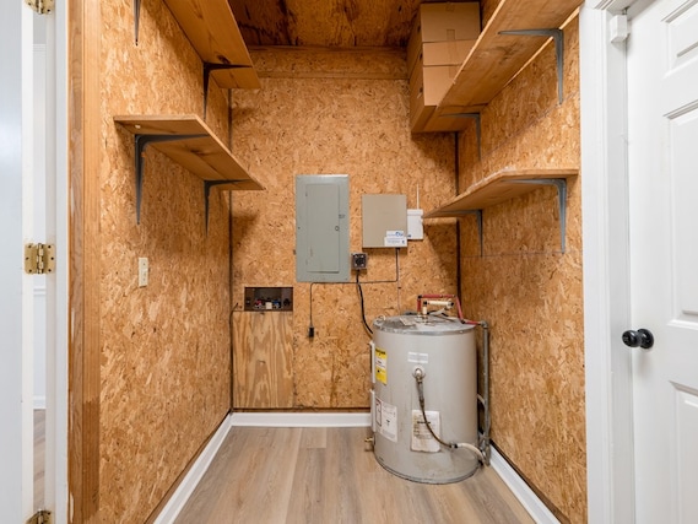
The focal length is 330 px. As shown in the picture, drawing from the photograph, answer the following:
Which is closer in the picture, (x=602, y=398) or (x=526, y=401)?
(x=602, y=398)

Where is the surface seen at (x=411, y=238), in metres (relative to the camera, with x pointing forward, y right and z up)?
(2.67, 0.49, 0.18)

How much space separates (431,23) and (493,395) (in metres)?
2.47

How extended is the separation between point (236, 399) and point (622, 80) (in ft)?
9.34

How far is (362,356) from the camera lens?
2617 mm

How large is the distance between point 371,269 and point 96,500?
2014 mm

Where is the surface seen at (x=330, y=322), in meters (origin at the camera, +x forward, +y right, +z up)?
(2.61, -0.15, -0.47)

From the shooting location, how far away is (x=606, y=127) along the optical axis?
3.99 feet

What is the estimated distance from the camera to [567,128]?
1.43 metres

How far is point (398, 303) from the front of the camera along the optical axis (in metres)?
2.65

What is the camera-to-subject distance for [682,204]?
105 cm

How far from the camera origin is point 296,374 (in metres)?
2.58

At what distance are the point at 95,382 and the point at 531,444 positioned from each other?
1.96 m

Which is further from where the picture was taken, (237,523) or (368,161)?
(368,161)

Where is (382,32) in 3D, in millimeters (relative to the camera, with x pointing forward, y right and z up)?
(2537, 246, 1738)

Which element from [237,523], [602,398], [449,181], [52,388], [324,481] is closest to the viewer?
[52,388]

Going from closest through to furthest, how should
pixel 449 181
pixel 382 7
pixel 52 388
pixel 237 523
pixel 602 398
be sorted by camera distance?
pixel 52 388 < pixel 602 398 < pixel 237 523 < pixel 382 7 < pixel 449 181

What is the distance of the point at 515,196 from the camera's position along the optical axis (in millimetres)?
1859

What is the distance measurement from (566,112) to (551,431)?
4.65ft

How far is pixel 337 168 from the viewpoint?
266 cm

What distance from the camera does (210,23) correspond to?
1.73m

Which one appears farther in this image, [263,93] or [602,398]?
[263,93]

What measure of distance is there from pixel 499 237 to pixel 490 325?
23.2 inches
